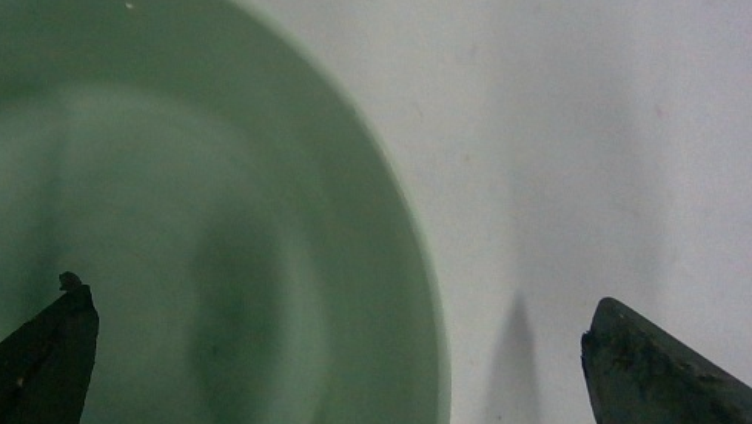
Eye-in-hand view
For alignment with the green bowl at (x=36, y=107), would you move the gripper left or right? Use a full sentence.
In this image, the green bowl at (x=36, y=107) sits on the gripper's left.
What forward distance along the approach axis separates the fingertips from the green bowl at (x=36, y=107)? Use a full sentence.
The forward offset of the green bowl at (x=36, y=107) from the gripper's fingertips along the gripper's pointing direction is 0.030 metres.
